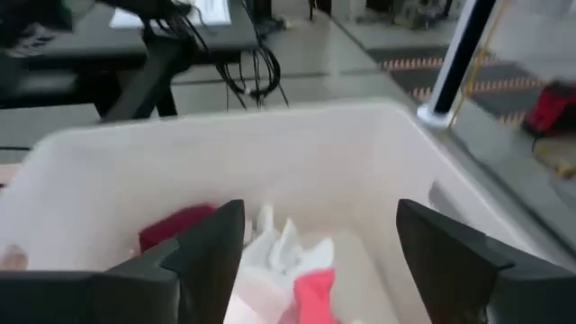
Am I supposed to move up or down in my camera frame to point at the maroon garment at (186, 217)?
Down
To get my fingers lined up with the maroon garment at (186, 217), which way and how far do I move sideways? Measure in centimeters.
13.7 cm left
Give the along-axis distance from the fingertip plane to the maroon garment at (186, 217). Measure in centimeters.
20.9 cm
